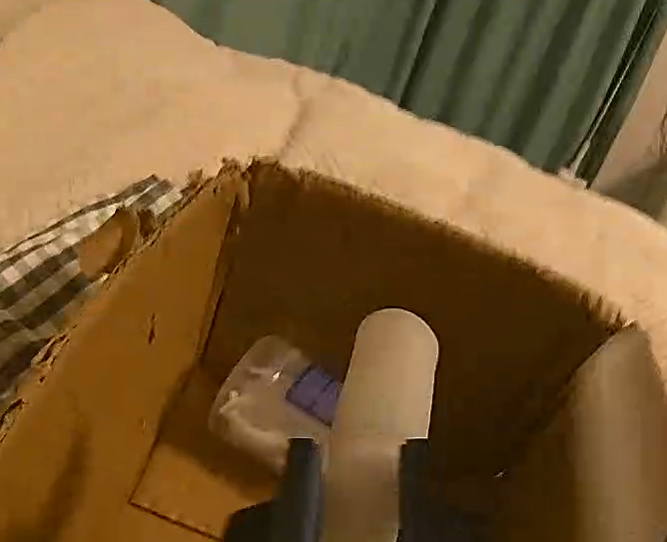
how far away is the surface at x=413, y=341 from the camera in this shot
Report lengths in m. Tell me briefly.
The depth is 0.145m.
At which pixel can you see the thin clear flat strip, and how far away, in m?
I can't spot any thin clear flat strip.
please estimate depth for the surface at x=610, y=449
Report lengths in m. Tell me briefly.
0.251m from the camera.
